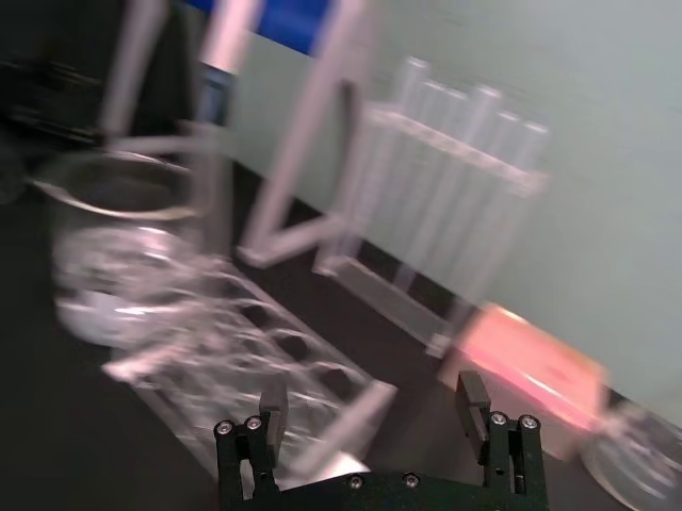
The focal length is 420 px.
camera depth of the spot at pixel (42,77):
40 centimeters.
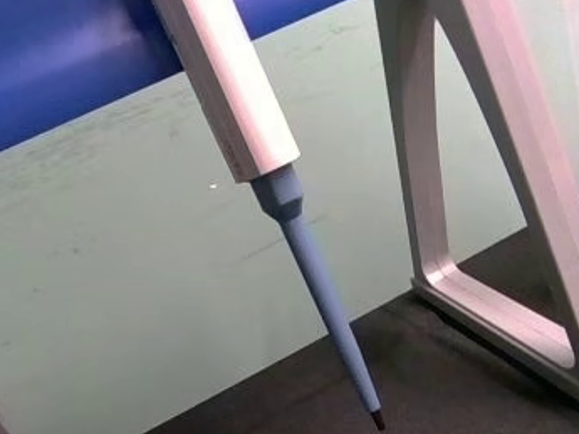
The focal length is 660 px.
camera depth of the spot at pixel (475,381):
35 centimeters.
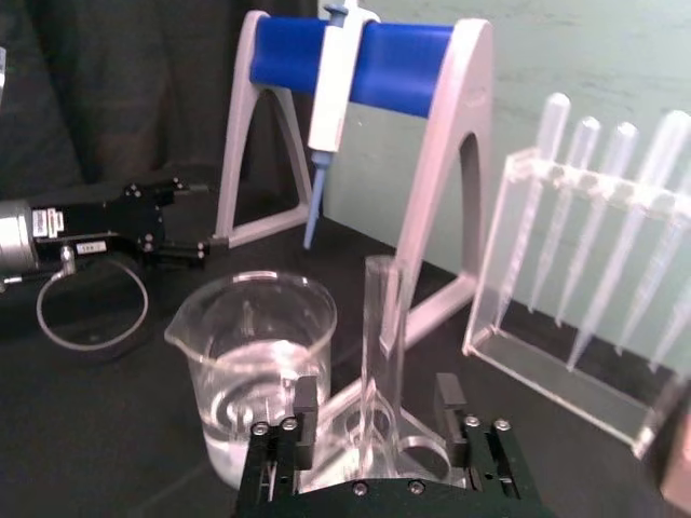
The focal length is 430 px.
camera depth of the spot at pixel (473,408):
35 centimeters.
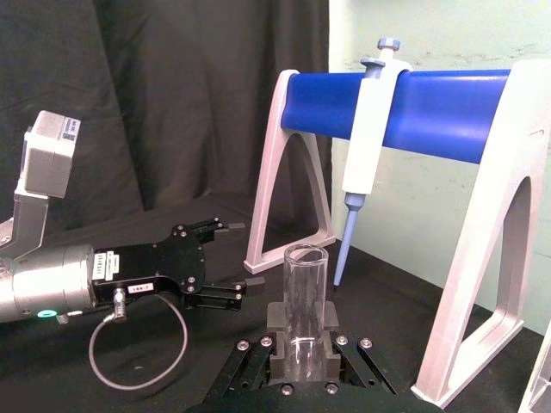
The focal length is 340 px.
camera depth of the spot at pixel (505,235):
31 centimeters.
